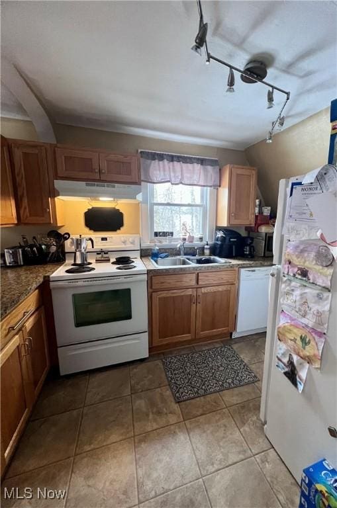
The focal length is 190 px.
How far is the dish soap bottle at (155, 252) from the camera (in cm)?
246.3
